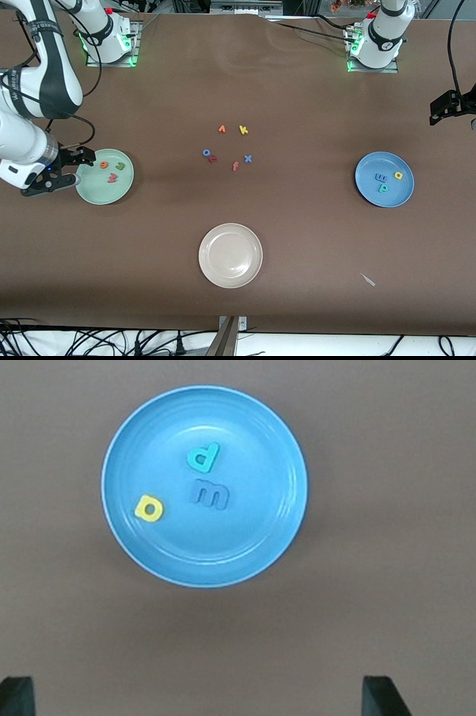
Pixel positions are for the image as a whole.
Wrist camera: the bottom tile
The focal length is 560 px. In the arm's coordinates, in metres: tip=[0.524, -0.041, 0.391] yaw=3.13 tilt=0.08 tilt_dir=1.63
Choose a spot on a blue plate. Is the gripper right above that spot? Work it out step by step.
Blue plate: pixel (253, 433)
Spot straight below the gripper: (222, 474)
Gap right in the picture: about 0.031 m
Gap up in the picture: about 0.040 m
Picture right, in the arm's axes = (cos(yaw), sin(yaw)) = (cos(3.13), sin(3.13)) = (-1.000, 0.012)
Picture up, in the arm's axes = (-sin(yaw), cos(yaw)) = (-0.012, -1.000)
Move = gap right * picture right + gap up * picture up = 0.031 * (-1.000, 0.012) + 0.040 * (-0.012, -1.000) = (-0.031, -0.040) m
Goal = tip + move = (0.524, -0.041) + (-0.031, -0.040) = (0.493, -0.081) m
Distance to move = sqrt((-0.031)^2 + (-0.040)^2) = 0.051 m
Lined up (within 0.02 m)? 0.051 >= 0.02, so no
